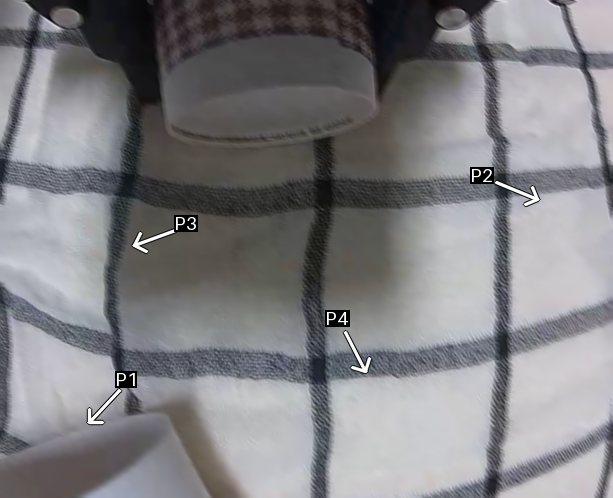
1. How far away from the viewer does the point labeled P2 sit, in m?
The depth is 0.126 meters.
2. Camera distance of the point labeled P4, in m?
Close to 0.115 meters.
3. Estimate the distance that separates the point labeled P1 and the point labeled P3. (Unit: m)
My estimate is 0.058 meters.
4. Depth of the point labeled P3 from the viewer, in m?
It's roughly 0.111 meters from the lens.
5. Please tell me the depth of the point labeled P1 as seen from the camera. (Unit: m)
Around 0.104 meters.
